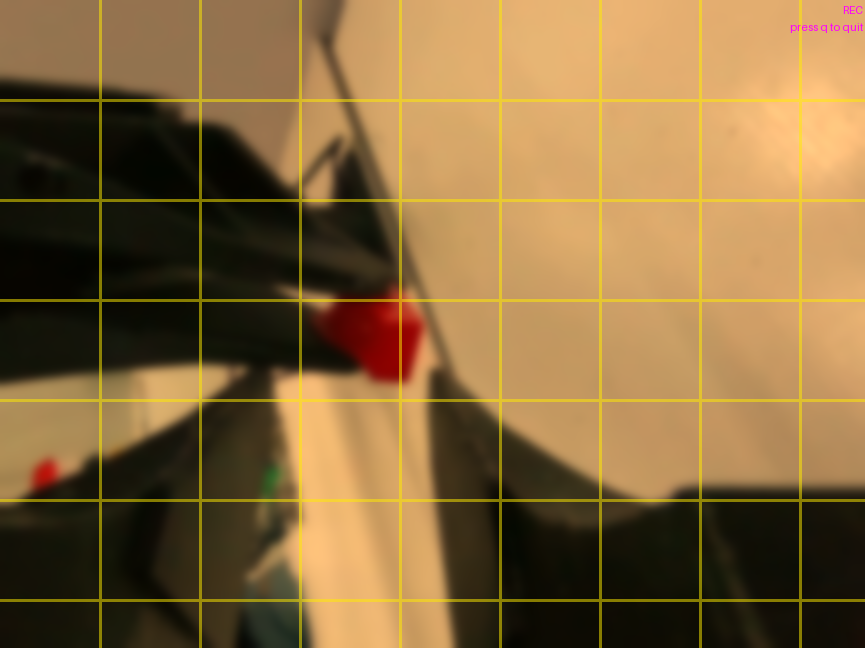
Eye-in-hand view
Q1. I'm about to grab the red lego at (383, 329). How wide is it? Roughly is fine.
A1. Around 2 cm.

